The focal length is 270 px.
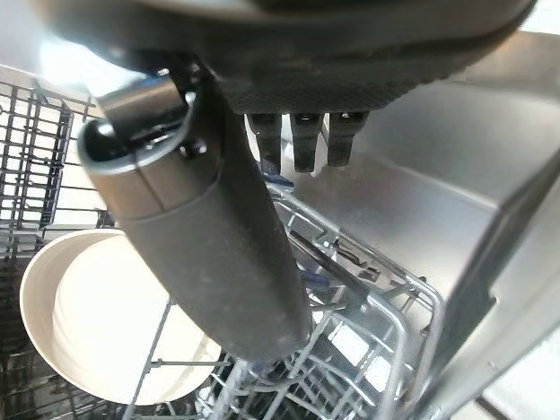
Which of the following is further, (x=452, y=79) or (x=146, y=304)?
(x=146, y=304)

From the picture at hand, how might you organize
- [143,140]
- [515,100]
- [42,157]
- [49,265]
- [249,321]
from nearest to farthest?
[143,140] < [249,321] < [515,100] < [49,265] < [42,157]

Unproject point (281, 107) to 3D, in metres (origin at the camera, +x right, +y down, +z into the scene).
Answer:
(0.000, -0.027, 0.071)

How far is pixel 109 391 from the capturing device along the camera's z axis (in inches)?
11.63

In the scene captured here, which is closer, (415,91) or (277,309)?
(277,309)

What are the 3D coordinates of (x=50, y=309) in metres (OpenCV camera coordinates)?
(-0.255, 0.110, 0.296)

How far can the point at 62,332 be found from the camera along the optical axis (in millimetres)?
299

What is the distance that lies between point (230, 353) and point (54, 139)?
19.28 inches

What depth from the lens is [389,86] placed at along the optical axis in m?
0.06

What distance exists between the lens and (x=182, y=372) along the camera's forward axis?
0.938ft

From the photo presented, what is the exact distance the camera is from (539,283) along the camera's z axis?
0.18 meters

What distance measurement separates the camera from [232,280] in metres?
0.07

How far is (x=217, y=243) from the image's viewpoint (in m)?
0.07

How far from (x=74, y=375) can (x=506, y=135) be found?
1.454 feet

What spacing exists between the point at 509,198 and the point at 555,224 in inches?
1.22

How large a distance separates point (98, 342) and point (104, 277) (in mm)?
76

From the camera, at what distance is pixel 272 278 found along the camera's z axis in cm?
7.9

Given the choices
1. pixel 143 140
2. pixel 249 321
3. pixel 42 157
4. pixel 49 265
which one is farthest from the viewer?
pixel 42 157

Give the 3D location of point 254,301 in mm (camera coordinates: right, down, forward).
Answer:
(-8, 27, 80)

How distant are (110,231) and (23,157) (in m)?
0.24

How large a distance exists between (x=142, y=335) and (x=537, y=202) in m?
0.39

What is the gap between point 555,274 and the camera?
0.18 m

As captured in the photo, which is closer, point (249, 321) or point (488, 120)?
point (249, 321)
